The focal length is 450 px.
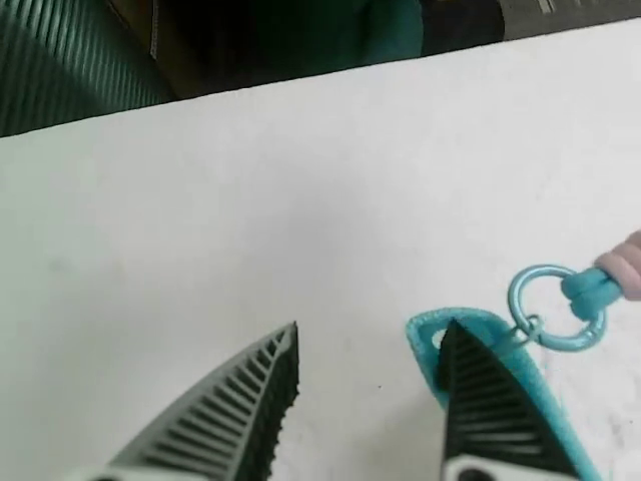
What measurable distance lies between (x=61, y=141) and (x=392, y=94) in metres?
0.304

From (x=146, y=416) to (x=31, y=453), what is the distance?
3.84 inches

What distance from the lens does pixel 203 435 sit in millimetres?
90

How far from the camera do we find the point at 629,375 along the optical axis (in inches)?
11.14

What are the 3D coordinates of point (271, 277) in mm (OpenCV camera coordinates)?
(-37, 26, 345)

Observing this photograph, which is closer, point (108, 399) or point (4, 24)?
point (108, 399)

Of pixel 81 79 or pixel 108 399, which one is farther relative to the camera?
pixel 81 79

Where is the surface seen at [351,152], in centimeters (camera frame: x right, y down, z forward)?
(2.5, -7.2, 36.3)

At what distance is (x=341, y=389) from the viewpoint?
0.311 meters

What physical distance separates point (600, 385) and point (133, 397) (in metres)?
0.320

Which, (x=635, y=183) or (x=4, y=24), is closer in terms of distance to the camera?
(x=635, y=183)

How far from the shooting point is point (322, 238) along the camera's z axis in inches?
13.63

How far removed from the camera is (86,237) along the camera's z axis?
385mm

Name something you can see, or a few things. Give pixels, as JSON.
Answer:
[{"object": "ring", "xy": [546, 301]}, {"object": "pouch", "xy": [427, 335]}]

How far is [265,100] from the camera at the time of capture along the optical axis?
393mm

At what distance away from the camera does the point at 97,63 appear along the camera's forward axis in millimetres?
900

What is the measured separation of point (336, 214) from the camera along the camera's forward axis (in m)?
0.350

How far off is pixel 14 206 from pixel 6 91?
391 millimetres
